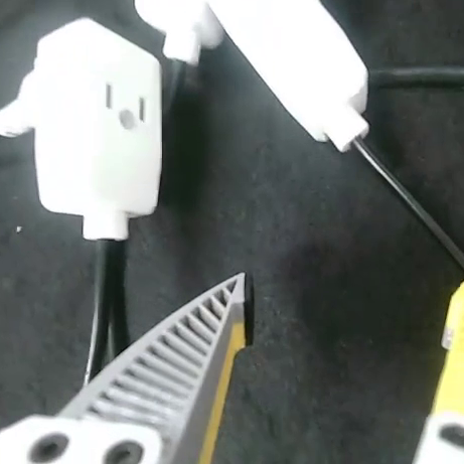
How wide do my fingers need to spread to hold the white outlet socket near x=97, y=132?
Approx. 2.0 in
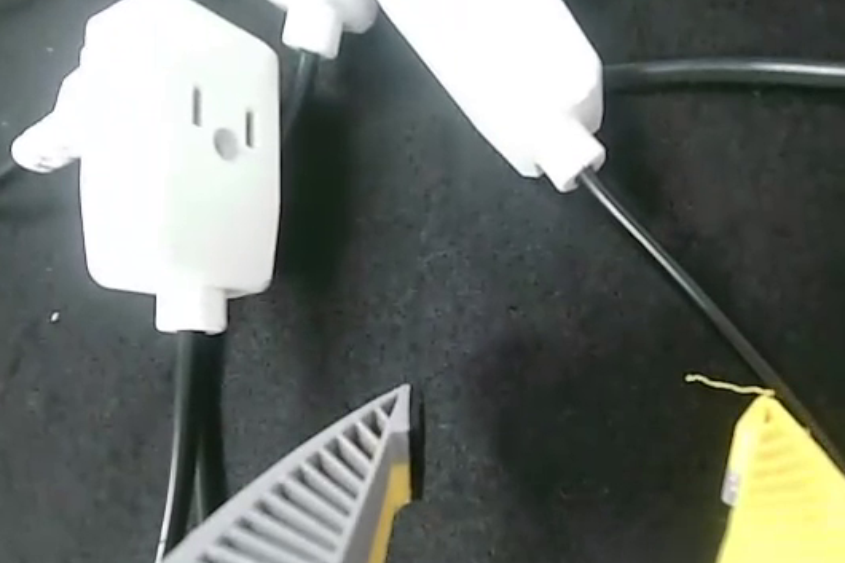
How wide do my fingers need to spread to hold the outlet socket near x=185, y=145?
Approx. 2.0 in
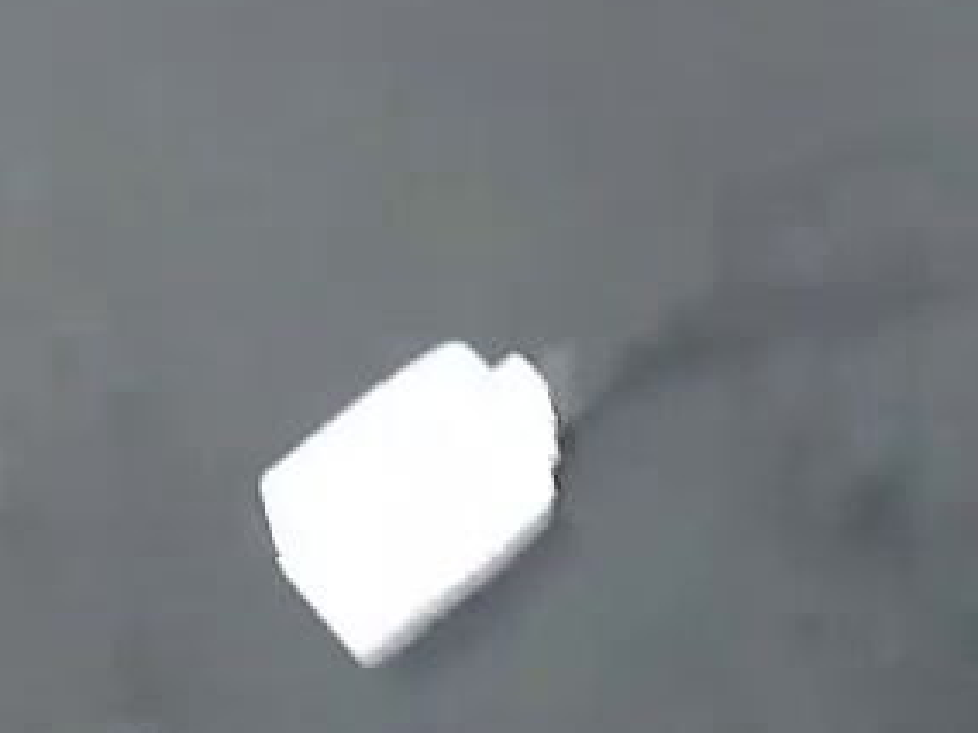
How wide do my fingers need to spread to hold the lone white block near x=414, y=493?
Approx. 1.6 in
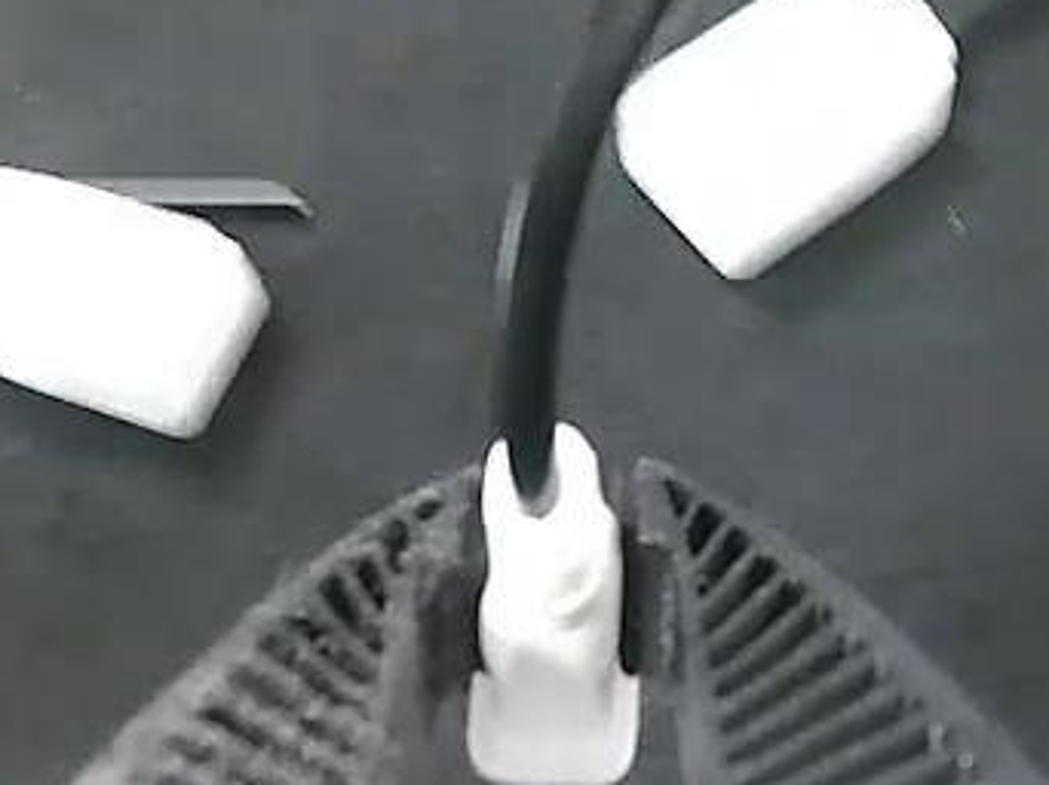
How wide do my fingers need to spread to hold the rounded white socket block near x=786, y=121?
Approx. 1.5 in
